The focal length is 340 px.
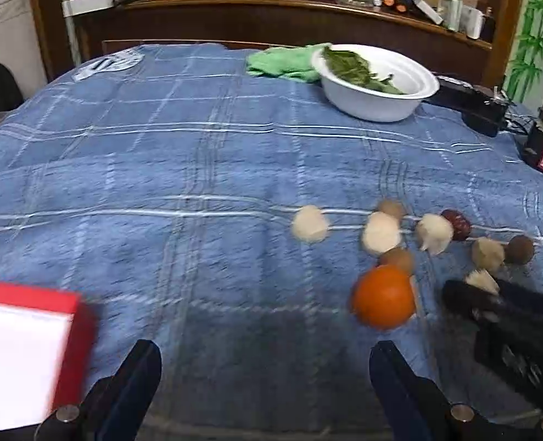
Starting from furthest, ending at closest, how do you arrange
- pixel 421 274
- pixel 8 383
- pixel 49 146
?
pixel 49 146
pixel 421 274
pixel 8 383

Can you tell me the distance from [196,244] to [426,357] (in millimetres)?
149

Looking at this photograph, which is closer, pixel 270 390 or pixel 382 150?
pixel 270 390

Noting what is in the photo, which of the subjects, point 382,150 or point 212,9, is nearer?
point 382,150

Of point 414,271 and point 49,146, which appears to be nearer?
point 414,271

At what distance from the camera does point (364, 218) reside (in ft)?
0.75

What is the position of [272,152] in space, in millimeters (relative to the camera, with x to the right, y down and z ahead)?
(1, -57, 284)

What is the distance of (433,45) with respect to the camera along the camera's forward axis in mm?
605

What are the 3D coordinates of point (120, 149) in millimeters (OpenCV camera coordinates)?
(-140, -69, 290)

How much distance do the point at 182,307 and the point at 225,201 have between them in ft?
0.29

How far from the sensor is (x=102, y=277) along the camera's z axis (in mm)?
183

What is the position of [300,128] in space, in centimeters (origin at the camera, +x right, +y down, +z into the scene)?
(2.8, -9.0, 32.2)

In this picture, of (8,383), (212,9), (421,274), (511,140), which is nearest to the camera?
(8,383)

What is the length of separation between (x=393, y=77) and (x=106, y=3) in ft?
2.60

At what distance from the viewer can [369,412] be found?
0.441 feet

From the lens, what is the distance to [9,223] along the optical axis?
8.41 inches

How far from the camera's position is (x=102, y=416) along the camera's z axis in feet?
0.21

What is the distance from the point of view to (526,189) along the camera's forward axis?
28.2cm

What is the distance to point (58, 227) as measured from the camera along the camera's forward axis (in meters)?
0.21

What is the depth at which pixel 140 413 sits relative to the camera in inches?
3.20

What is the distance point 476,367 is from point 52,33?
1465 mm

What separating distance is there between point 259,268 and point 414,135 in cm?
24.8

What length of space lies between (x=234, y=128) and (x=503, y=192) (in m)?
0.27
